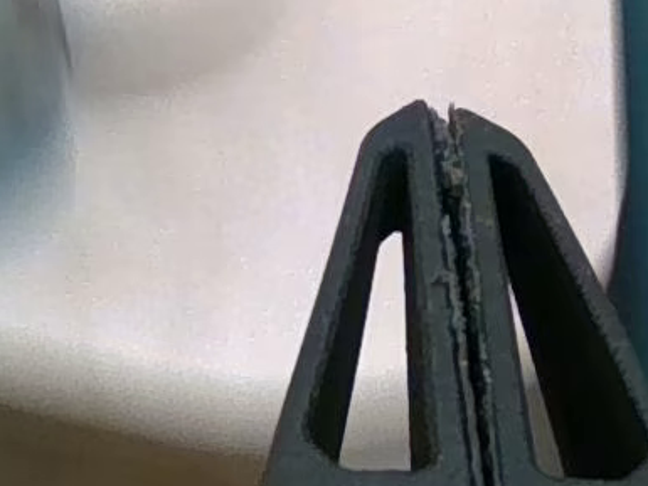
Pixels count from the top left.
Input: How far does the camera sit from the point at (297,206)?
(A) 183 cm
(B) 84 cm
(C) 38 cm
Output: C
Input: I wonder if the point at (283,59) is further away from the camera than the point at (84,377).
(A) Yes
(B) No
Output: A
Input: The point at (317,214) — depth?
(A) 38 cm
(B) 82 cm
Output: A
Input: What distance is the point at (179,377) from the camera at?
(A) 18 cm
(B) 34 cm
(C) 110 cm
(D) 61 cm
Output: B
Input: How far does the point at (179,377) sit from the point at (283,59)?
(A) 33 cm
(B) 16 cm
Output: B
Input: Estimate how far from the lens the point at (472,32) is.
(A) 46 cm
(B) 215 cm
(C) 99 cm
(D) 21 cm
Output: A
